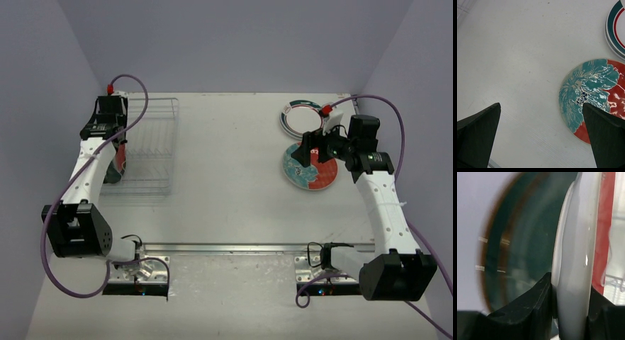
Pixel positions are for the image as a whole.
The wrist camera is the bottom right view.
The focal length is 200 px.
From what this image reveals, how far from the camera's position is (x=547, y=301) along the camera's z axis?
0.109m

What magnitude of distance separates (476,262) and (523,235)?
19.4 cm

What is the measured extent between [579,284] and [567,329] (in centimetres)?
2.2

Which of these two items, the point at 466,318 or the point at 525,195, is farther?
the point at 525,195

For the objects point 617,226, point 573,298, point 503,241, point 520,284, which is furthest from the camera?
point 617,226

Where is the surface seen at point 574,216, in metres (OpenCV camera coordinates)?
(0.016, -0.019, 0.095)

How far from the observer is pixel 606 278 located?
329 millimetres

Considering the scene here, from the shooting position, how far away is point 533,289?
0.357 feet

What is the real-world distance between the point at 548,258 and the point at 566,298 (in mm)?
105

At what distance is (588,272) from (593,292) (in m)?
0.014

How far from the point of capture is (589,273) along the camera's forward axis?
3.66 inches

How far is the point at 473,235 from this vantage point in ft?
1.047

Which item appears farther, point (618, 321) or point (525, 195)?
point (525, 195)

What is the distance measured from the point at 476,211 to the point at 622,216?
22.7 cm

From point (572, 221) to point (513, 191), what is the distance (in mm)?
83

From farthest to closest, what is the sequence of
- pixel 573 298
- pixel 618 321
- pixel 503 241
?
1. pixel 503 241
2. pixel 573 298
3. pixel 618 321

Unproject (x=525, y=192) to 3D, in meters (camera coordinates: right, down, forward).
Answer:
(-0.012, -0.051, 0.162)

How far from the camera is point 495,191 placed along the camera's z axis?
33.2cm

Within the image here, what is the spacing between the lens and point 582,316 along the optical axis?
90 mm

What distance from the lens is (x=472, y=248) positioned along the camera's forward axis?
1.066 feet

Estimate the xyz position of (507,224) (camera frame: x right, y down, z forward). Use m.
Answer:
(-0.026, -0.024, 0.158)

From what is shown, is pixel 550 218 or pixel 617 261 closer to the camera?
pixel 550 218

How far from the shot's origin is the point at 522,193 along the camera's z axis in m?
0.161
